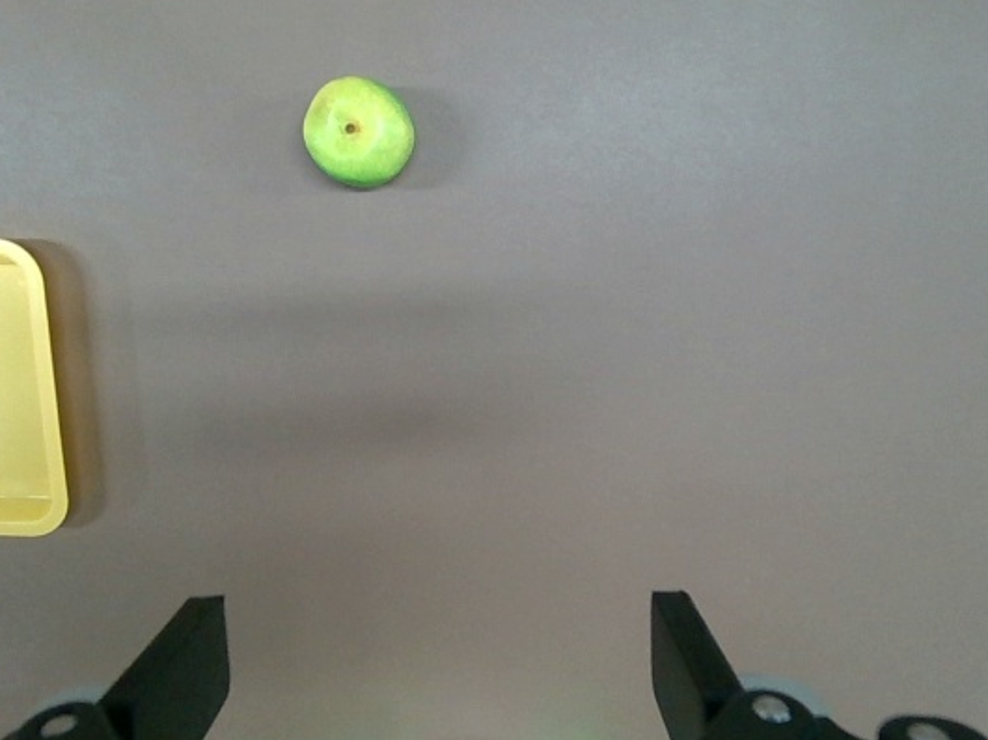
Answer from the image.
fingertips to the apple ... 0.425 m
